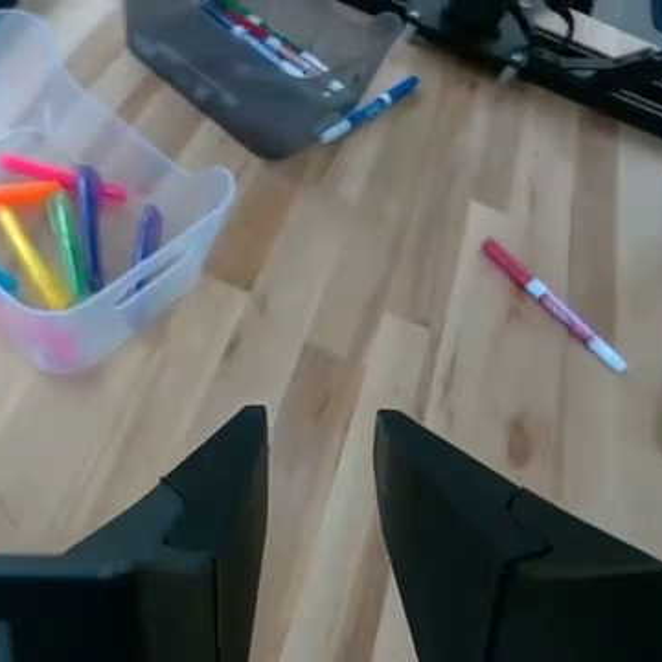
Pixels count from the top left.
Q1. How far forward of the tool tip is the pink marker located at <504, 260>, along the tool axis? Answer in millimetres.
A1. about 353 mm

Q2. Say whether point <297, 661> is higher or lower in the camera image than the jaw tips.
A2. lower

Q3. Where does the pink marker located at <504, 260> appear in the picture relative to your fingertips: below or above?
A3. above

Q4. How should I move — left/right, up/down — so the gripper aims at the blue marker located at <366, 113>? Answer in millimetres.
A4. right: 63 mm and up: 61 mm

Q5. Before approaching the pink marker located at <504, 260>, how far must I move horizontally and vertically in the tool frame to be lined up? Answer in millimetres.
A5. right: 162 mm and down: 45 mm

